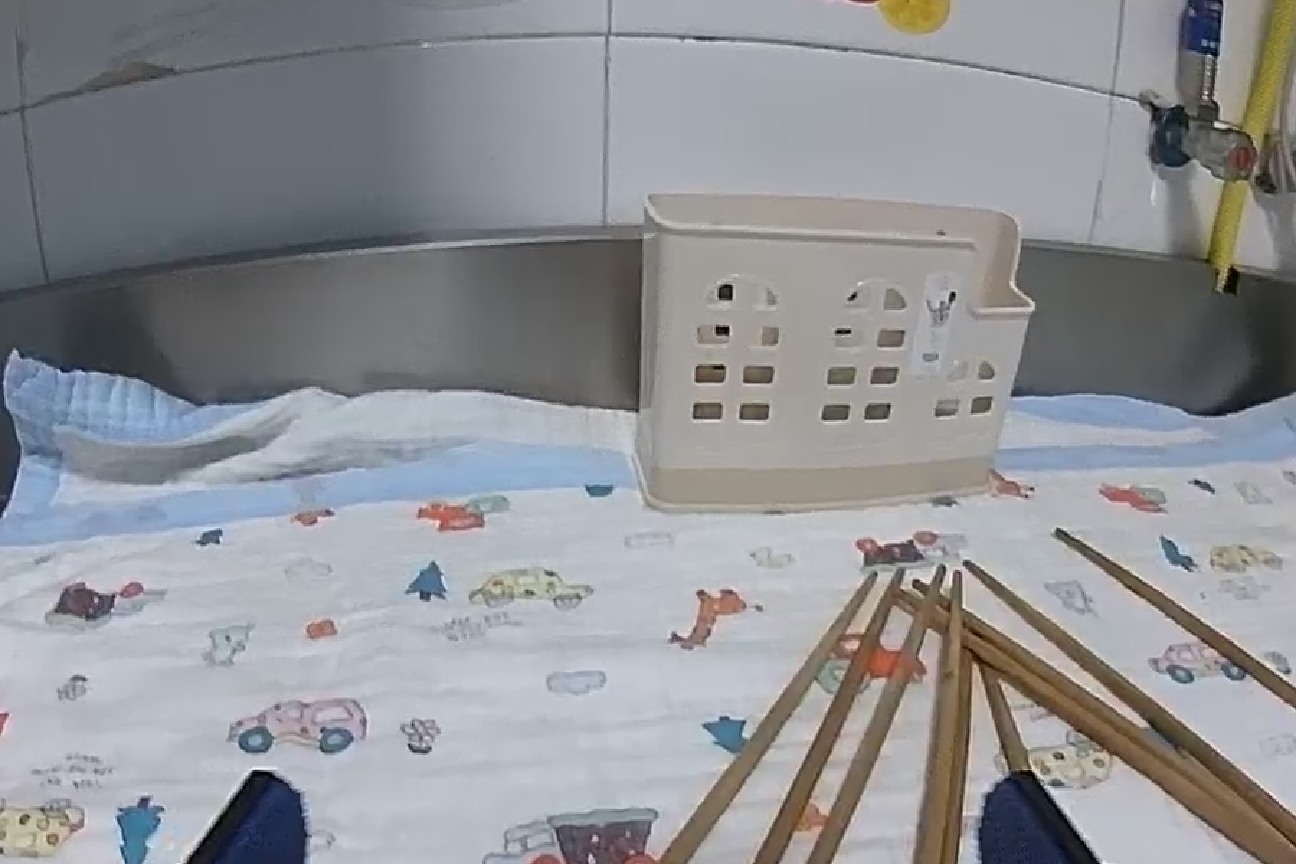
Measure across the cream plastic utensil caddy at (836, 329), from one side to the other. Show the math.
Actual span ~ 15.4 cm
Edges: (830, 505), (841, 199)
Apparent span = sqrt((841 - 830)**2 + (505 - 199)**2) = 306 px
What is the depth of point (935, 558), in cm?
39.8
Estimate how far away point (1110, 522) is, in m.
0.43
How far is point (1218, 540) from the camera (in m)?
0.42
